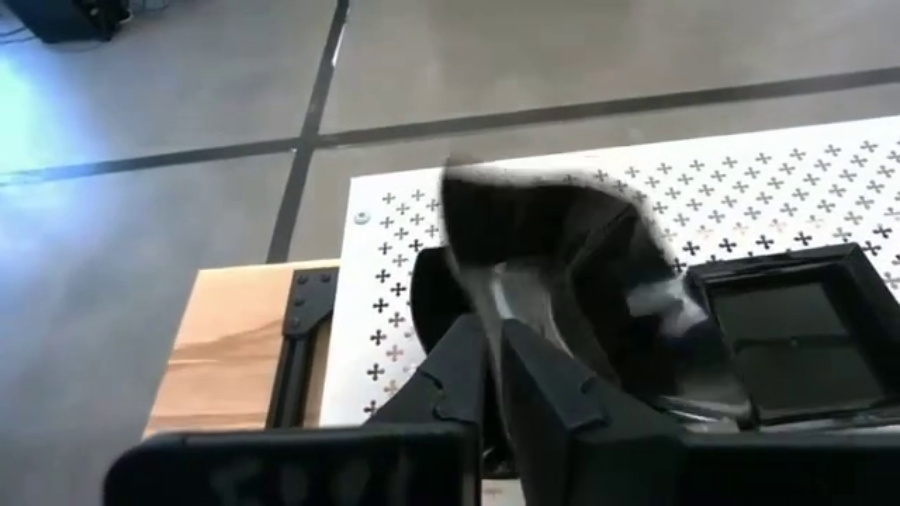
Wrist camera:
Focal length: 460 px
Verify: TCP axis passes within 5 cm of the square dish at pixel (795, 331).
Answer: no
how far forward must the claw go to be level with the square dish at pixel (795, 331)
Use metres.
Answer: approx. 0.049 m
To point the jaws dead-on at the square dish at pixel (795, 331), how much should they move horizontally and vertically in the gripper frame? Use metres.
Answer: right: 0.114 m / down: 0.026 m
